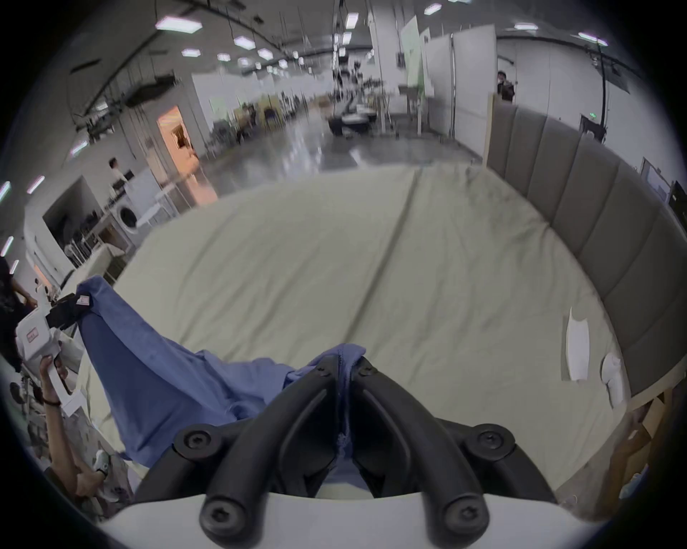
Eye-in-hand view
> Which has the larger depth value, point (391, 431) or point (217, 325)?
point (217, 325)
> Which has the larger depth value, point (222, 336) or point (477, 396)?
point (222, 336)
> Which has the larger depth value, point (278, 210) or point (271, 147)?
point (271, 147)
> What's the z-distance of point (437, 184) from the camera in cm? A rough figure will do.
65
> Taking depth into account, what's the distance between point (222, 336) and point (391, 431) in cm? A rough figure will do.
42
